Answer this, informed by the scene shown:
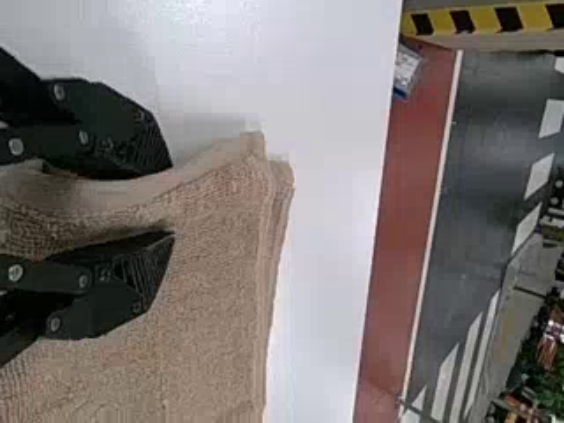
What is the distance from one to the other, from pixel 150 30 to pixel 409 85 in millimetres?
1820

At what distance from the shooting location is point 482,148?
3433mm

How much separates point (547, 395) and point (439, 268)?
7.50 metres

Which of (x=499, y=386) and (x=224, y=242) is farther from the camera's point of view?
(x=499, y=386)

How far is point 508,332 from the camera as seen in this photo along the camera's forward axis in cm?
705.4

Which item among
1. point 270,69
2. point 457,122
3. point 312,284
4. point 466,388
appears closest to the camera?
point 270,69

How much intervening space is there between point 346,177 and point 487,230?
15.150ft

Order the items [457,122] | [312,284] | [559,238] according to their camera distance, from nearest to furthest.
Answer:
1. [312,284]
2. [457,122]
3. [559,238]

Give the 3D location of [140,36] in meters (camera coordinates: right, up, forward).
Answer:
(-0.064, 0.080, 0.176)

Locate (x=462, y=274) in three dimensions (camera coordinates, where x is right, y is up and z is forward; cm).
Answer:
(191.0, -66.2, 392.2)

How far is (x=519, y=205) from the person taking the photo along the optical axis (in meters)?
5.35

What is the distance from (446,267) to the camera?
3.47 meters

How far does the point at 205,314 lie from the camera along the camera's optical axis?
246 mm

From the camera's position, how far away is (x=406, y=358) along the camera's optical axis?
325.0 centimetres

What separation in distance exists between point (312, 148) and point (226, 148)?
88mm

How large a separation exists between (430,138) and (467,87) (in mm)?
672

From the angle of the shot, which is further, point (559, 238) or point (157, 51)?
point (559, 238)

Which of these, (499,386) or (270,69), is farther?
(499,386)

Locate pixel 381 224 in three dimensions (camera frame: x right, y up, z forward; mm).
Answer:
(612, -81, 2311)

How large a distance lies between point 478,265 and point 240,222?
187.70 inches

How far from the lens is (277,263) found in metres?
0.28

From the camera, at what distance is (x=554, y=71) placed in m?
5.05

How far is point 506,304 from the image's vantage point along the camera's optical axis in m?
6.19
